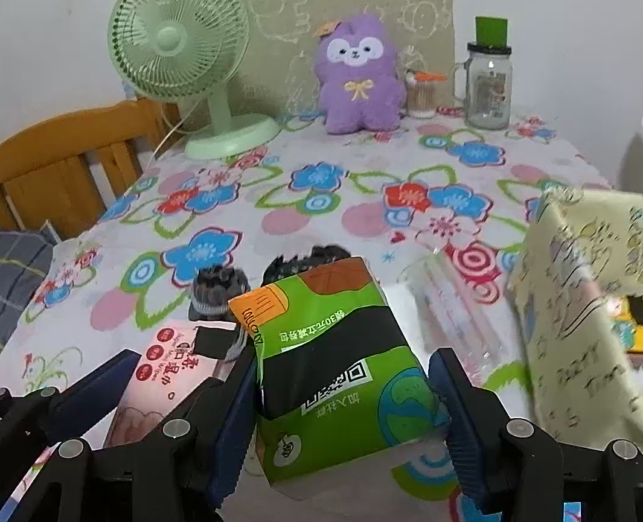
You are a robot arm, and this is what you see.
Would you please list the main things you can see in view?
Fan, purple plush toy, glass jar, green packet, pink packet, patterned fabric container, wooden chair, gripper

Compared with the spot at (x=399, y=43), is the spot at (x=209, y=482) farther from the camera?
no

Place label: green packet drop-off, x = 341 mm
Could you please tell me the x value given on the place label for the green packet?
The label gives an x value of 341 mm.

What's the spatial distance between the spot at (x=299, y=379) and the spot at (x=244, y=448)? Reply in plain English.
Looks like 2.6 centimeters.

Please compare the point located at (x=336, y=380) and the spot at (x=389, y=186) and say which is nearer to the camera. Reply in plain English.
The point located at (x=336, y=380) is nearer.

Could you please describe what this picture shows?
A black and dark blue gripper is at a green packet on a table with a colourful floral tablecloth, with various household items around it and a wooden chair to the left.

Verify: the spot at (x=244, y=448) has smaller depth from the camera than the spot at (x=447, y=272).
yes

